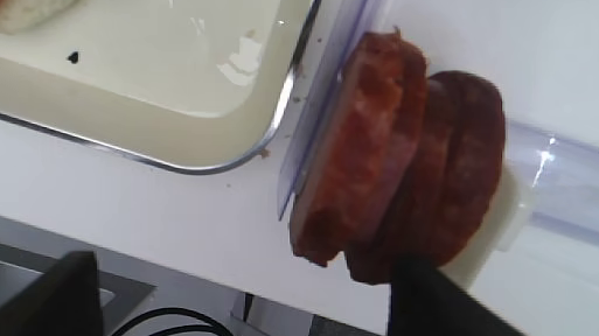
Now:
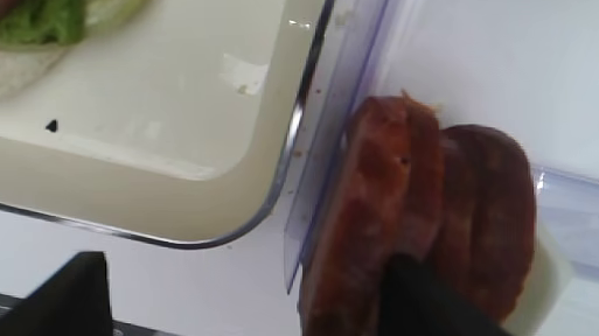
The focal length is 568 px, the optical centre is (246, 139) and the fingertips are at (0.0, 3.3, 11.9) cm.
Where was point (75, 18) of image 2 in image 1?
out of view
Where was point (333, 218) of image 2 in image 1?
[334, 130]
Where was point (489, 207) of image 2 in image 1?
[465, 133]
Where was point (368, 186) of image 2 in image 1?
[366, 101]
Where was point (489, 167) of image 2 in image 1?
[468, 101]
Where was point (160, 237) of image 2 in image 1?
[166, 160]
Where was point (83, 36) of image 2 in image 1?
out of view
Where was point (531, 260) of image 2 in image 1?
[498, 182]
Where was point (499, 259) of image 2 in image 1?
[469, 178]
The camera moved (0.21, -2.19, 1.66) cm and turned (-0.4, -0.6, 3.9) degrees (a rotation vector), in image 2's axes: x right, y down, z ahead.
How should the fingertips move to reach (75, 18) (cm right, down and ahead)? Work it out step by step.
Same point in image 1: out of view, so can't triangulate
Estimated depth ≈ 14.9 cm
Right of the camera = (x - centre x) · depth / focal length = (75 - 246) · 14.9 / 568 = -4.5 cm
Down from the camera = (y - centre y) · depth / focal length = (18 - 139) · 14.9 / 568 = -3.2 cm
From the fingertips = (right, down, depth) - fingertips = (-4.5, -3.2, 14.9) - (0.0, 3.3, 11.9) = (-4.5, -6.5, 3.0) cm
Between the fingers? no
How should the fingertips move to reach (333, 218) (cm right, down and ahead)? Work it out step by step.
Same point in image 1: (334, 130)
Lens distortion: small
Corrected for the turn = (334, 130) rotated by (0.4, 0.6, -3.9) degrees = (339, 120)
Disparity in y = 120 - 218 = -98 px
Pixels from centre = 120 - 139 = -19 px
Depth = (focal length · move down - pixels from centre · move ahead) / disparity = (568 · (-2.19) - (-19) · 1.66) / (-98) = (-1243.92 - (-31.54)) / (-98) = -1212.38 / (-98) = 12.4 cm
Right of the camera = (x - centre x) · depth / focal length = (333 - 246) · 12.4 / 568 = 1.9 cm
Down from the camera = (y - centre y) · depth / focal length = (218 - 139) · 12.4 / 568 = 1.7 cm
From the fingertips = (right, down, depth) - fingertips = (1.9, 1.7, 12.4) - (0.0, 3.3, 11.9) = (1.9, -1.6, 0.5) cm
Between the fingers? maybe
